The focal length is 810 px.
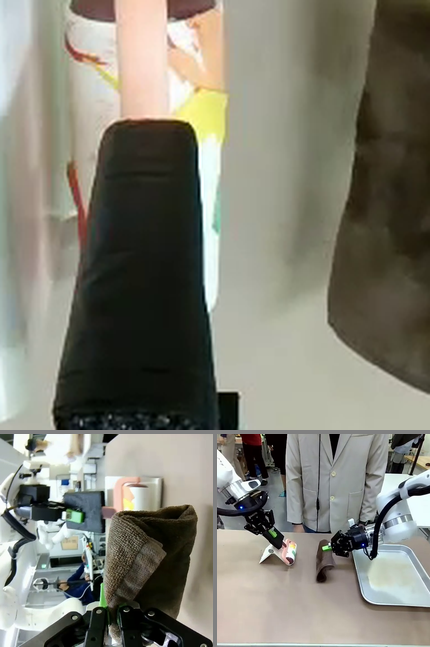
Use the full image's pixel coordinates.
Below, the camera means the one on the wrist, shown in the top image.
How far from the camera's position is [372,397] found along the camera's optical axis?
519mm

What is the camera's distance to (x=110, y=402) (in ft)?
0.310

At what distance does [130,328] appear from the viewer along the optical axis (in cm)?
10.7

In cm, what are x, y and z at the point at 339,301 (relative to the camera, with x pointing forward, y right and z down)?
(37.1, 5.8, 4.0)

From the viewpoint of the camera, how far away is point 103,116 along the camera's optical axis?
0.186 meters

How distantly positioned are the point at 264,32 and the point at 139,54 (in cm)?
16.3

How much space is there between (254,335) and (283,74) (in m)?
0.134

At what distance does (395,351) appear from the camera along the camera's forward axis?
1.165ft

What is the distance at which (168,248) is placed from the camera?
0.125 metres

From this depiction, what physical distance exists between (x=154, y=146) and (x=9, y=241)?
0.044 metres

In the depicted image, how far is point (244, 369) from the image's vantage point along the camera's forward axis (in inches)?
16.12

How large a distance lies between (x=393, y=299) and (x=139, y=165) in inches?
8.93

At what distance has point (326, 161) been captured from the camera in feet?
1.262

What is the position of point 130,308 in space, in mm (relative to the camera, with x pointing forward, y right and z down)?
(111, -12, 13)

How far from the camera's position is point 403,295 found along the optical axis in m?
0.344

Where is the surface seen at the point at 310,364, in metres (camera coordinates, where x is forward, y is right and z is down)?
(0.449, 0.055, 0.083)

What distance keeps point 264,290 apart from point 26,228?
221 millimetres

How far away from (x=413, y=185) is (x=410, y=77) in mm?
45
